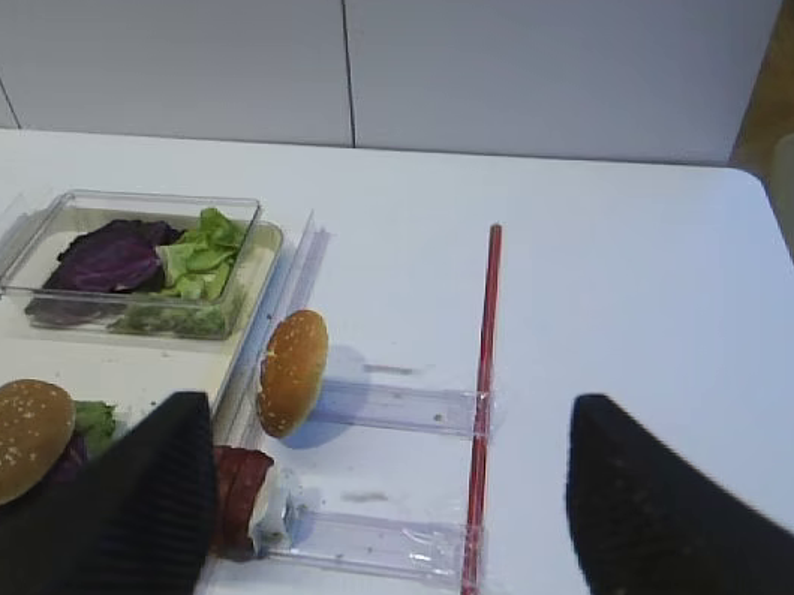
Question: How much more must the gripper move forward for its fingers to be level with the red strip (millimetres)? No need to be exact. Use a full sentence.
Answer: The approach depth from the fingertips to the red strip is about 369 millimeters.

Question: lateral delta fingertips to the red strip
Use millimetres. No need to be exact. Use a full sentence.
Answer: The off-center distance of the red strip from the gripper centerline is 71 millimeters right.

